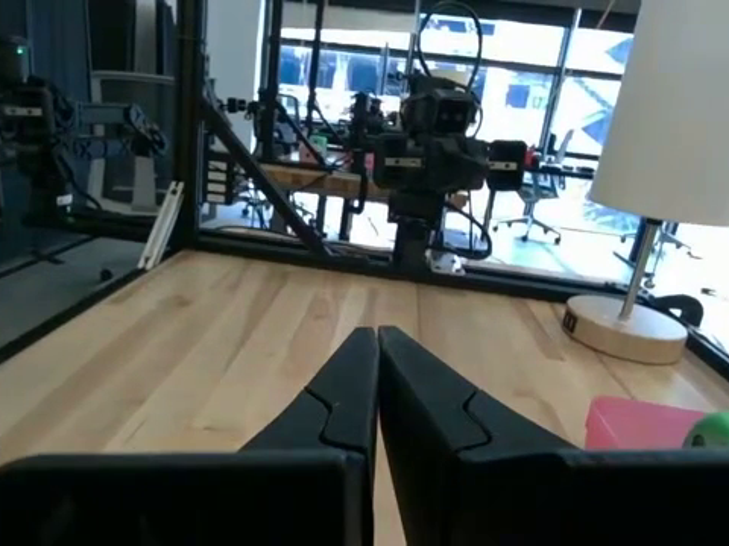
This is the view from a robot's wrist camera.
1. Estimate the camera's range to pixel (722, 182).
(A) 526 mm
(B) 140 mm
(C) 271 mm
A
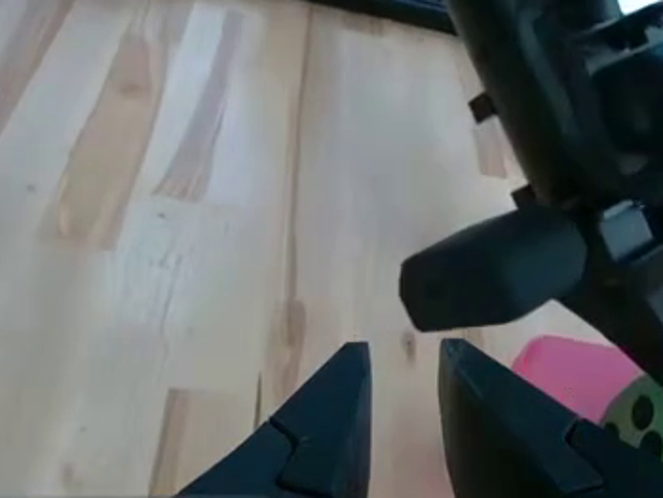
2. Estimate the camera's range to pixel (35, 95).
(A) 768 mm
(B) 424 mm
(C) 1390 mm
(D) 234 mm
B
